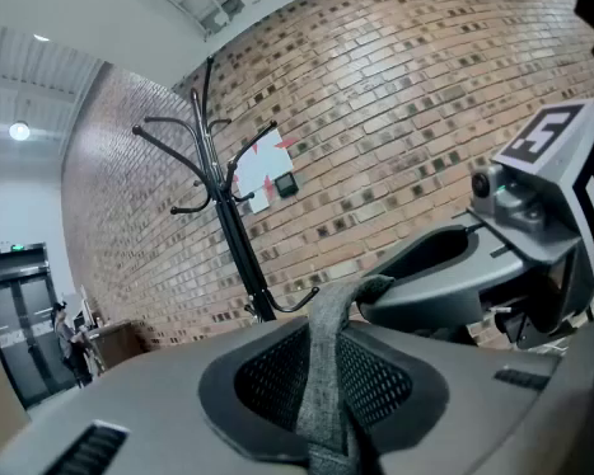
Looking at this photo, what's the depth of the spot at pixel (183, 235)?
1066 mm
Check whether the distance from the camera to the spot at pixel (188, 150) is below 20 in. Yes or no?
No
